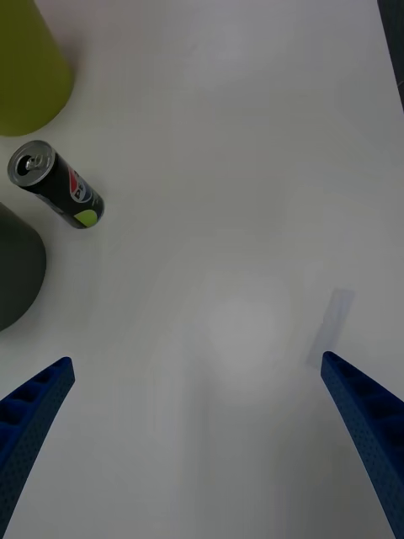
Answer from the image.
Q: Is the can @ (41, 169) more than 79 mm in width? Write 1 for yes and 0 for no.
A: 0
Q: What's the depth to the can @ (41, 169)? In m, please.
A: 0.322
